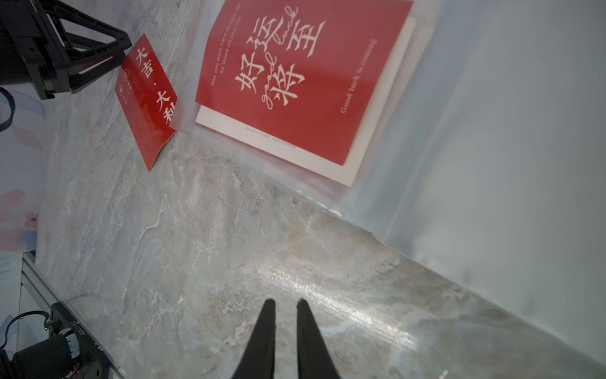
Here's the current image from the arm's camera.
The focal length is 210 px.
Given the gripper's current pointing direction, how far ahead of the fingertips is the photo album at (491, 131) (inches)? 2.0 inches
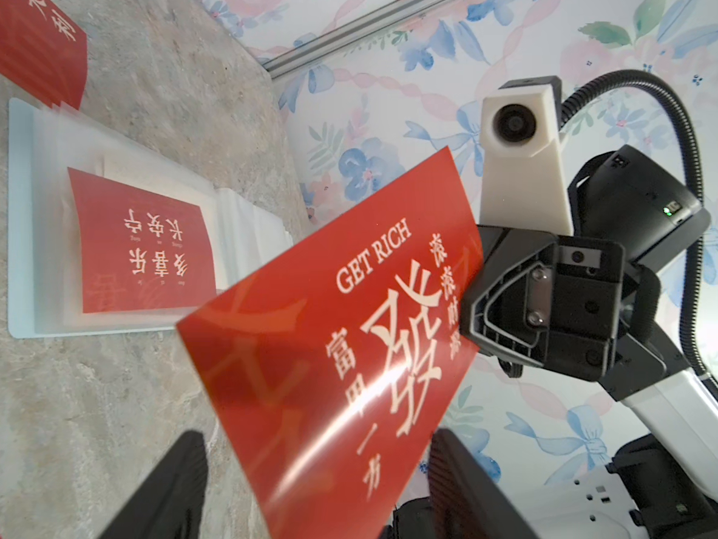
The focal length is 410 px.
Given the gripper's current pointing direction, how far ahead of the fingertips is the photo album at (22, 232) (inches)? 5.9 inches
